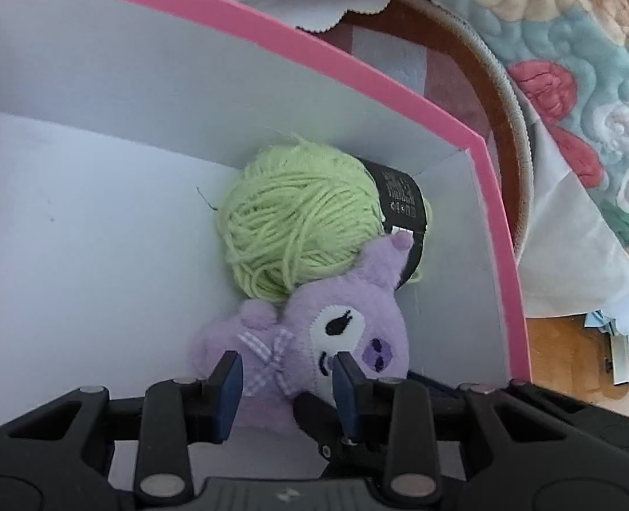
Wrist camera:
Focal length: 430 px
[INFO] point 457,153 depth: 24 cm.
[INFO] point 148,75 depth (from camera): 17 cm.
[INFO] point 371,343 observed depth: 18 cm.
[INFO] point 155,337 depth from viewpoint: 19 cm.
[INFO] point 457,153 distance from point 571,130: 8 cm.
